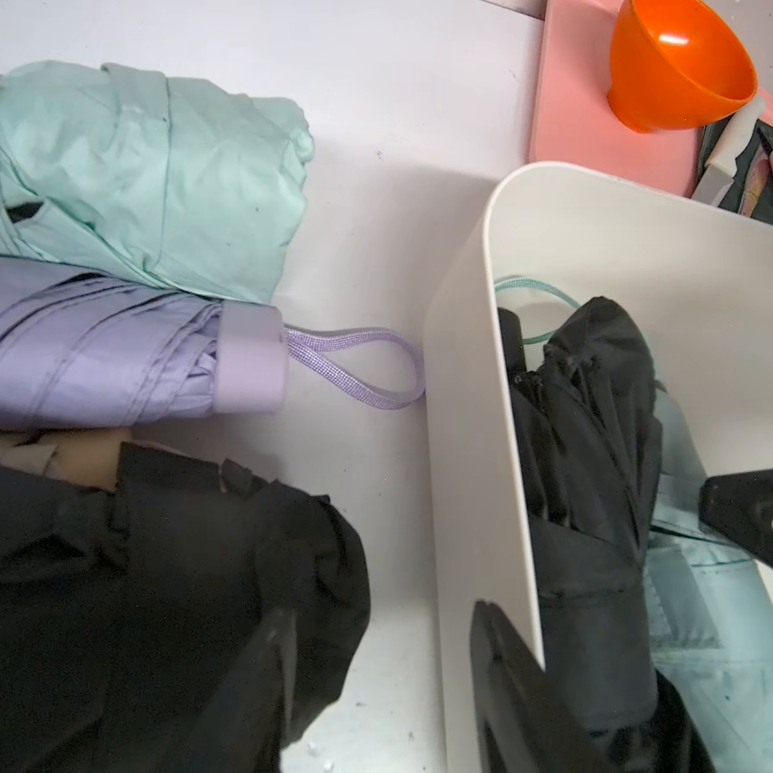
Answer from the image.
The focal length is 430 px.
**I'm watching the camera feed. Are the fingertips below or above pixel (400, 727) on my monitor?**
above

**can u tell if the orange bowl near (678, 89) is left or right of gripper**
right

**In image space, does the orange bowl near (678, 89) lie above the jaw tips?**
yes

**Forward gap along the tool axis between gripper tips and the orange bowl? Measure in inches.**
11.0

